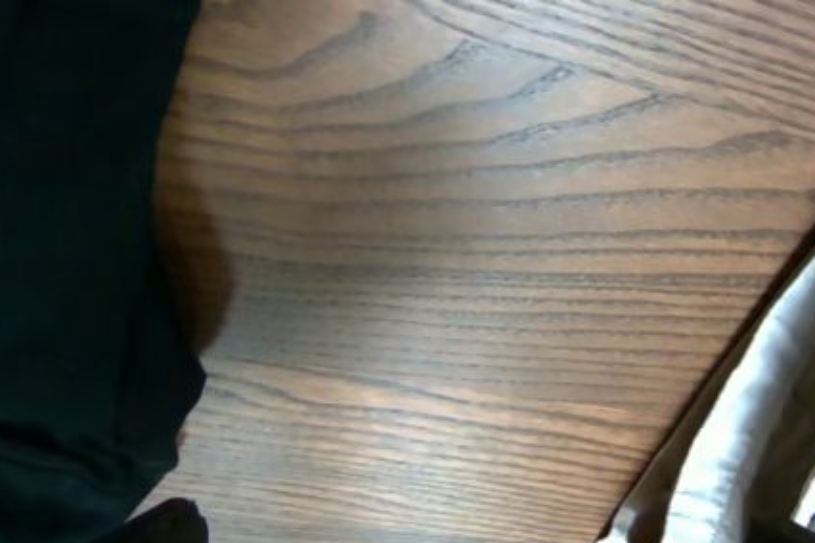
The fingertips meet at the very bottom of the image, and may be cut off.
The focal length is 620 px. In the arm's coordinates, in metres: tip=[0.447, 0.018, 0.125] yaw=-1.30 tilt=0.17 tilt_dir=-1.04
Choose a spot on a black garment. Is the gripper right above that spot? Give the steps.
Black garment: at (37, 377)
Going straight down, the gripper lands at: (413, 261)
Offset right in the picture ≈ -0.110 m
Offset up in the picture ≈ -0.019 m
Picture right, in the arm's axes = (cos(yaw), sin(yaw)) = (cos(-1.30), sin(-1.30)) = (0.267, -0.964)
Picture up, in the arm's axes = (-sin(yaw), cos(yaw)) = (0.964, 0.267)
Move = offset right · picture right + offset up · picture up = -0.110 · (0.267, -0.964) + (-0.019) · (0.964, 0.267) = (-0.048, 0.101) m
Target = tip + move = (0.447, 0.018) + (-0.048, 0.101) = (0.399, 0.119) m
Distance to move = √((-0.048)² + 0.101²) = 0.112 m
Lined up (within 0.02 m)? 0.112 ≥ 0.02, so no
